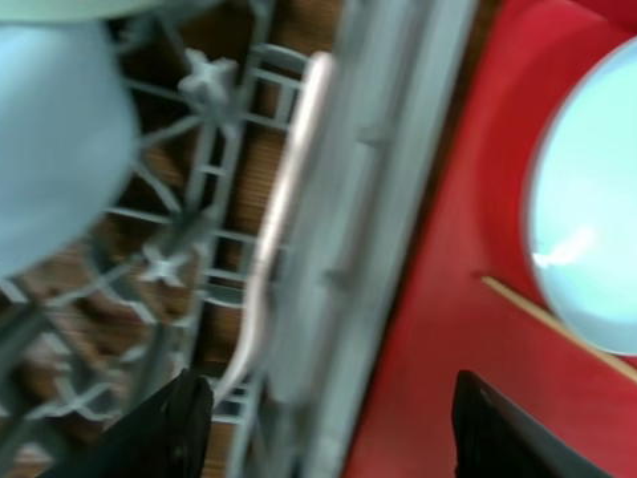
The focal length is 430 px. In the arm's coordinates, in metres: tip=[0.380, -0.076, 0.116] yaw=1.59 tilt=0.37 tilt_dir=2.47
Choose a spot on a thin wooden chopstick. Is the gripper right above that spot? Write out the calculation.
Thin wooden chopstick: pixel (625, 369)
Where the gripper would land: (276, 280)
Error right in the image ~ 0.238 m
Error up in the image ~ -0.085 m
Image right, in the arm's axes = (cos(yaw), sin(yaw)) = (cos(1.59), sin(1.59)) = (-0.019, 1.000)
Image up, in the arm's axes = (-sin(yaw), cos(yaw)) = (-1.000, -0.019)
Move = error right * image right + error up * image up = 0.238 * (-0.019, 1.000) + (-0.085) * (-1.000, -0.019) = (0.080, 0.240) m
Goal = tip + move = (0.380, -0.076) + (0.080, 0.240) = (0.460, 0.164) m
Length of the move = sqrt(0.080**2 + 0.240**2) = 0.253 m
Lined up (within 0.02 m)? 0.253 >= 0.02, so no
